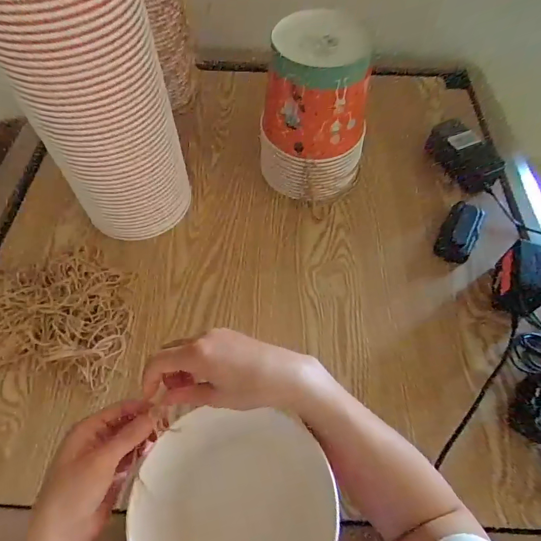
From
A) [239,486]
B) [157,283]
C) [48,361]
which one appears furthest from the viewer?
[157,283]

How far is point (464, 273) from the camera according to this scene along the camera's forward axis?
0.57 meters

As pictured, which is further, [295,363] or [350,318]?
[350,318]

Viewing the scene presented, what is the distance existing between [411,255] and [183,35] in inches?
21.15

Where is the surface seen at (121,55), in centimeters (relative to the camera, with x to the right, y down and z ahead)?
(-17.2, -24.8, 44.2)

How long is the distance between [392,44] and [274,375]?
3.054ft

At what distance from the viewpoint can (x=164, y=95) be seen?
0.50 metres

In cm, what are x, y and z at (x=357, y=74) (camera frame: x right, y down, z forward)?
(10.6, -23.9, 46.7)

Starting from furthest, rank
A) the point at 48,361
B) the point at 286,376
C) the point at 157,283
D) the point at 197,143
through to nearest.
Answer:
the point at 197,143 → the point at 157,283 → the point at 48,361 → the point at 286,376

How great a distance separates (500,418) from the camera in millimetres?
452

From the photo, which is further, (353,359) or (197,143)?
(197,143)

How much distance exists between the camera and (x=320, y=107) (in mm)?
496

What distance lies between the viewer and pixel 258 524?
0.41 m

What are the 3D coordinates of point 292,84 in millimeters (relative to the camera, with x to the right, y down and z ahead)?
(28, -235, 485)

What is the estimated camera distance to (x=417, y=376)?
19.10 inches

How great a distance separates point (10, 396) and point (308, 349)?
0.37m

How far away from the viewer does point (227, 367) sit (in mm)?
304

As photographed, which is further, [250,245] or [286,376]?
[250,245]

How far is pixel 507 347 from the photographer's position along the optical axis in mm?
482

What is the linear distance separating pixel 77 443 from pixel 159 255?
30.4 centimetres

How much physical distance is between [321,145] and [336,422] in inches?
14.71

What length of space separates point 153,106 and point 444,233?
454 mm

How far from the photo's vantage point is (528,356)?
48.9 cm
